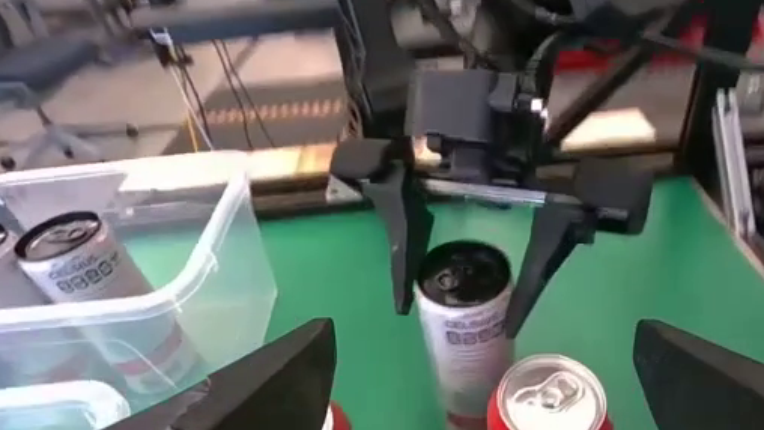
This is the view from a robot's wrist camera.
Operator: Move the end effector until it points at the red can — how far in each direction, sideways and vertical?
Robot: Right 4.1 centimetres / down 10.0 centimetres
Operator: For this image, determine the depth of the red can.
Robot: 23.8 centimetres
